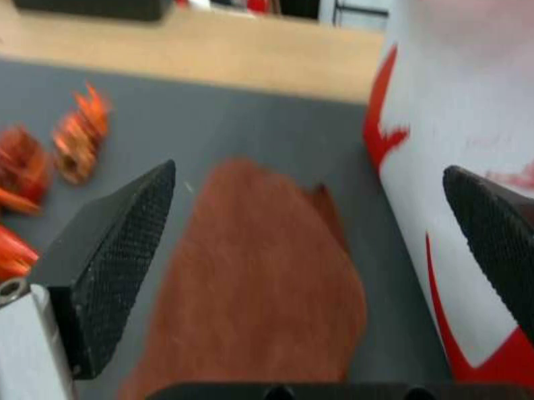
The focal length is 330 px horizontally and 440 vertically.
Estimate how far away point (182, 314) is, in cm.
17.7
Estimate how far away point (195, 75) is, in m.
0.44
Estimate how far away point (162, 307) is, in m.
0.18
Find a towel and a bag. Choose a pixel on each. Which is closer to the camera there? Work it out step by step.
Towel: pixel (259, 279), depth ≈ 19.3 cm
Bag: pixel (489, 91), depth ≈ 14.5 cm
Compare the depths: 14.5 < 19.3
Closer: bag
